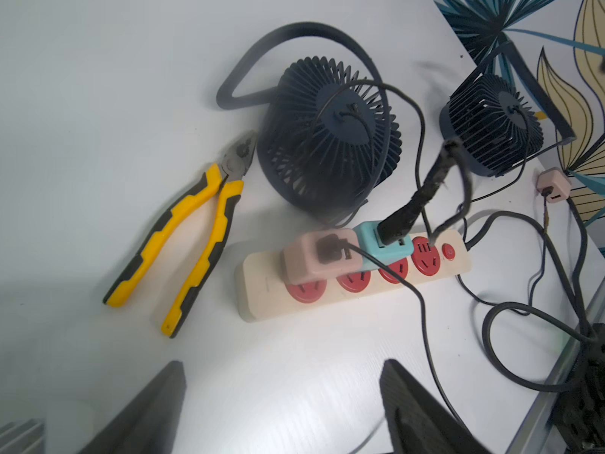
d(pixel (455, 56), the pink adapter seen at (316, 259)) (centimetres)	58.4
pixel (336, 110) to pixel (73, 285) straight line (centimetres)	23.0
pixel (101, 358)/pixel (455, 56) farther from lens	pixel (455, 56)
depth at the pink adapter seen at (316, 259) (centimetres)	15.0
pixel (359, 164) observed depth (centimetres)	21.3
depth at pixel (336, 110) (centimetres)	22.1
